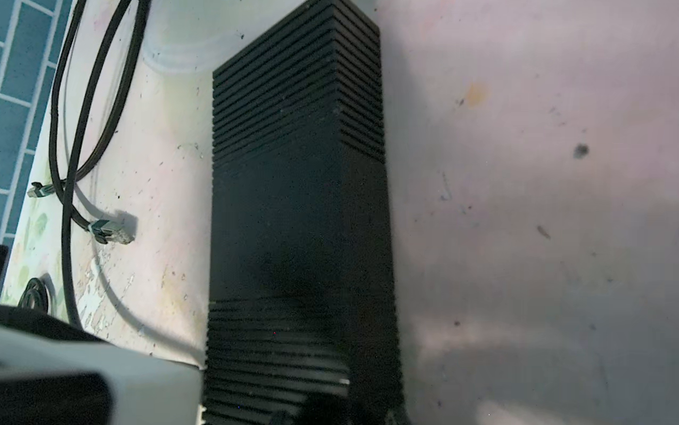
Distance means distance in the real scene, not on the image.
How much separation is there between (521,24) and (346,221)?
0.07m

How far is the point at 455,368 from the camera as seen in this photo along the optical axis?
100 millimetres

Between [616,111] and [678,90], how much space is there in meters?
0.01

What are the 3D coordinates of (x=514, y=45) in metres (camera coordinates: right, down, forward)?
(0.050, -0.044, 0.105)

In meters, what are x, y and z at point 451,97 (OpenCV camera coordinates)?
(0.035, -0.033, 0.114)

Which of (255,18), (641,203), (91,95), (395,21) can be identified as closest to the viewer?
(641,203)

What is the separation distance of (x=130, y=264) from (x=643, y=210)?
268 mm

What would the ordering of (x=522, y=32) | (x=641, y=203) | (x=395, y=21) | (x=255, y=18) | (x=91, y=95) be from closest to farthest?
1. (x=641, y=203)
2. (x=522, y=32)
3. (x=395, y=21)
4. (x=255, y=18)
5. (x=91, y=95)

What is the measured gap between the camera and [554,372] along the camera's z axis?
0.09 meters

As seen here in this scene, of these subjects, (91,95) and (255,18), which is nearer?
(255,18)

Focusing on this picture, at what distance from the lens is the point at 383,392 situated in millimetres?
98

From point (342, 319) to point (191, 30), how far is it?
0.22 meters

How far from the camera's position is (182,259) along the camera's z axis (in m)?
0.20

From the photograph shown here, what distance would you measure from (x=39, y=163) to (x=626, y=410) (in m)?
0.60

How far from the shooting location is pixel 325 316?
0.320 ft

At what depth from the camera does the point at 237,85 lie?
137mm

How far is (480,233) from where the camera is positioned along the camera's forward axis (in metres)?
0.10

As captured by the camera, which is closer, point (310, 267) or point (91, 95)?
point (310, 267)

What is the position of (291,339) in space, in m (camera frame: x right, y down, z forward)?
(-0.014, 0.035, 0.103)

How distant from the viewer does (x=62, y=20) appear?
0.52 m

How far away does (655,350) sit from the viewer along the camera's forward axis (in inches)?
2.99

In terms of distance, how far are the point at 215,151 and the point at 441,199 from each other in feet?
0.28

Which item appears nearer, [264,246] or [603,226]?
[603,226]
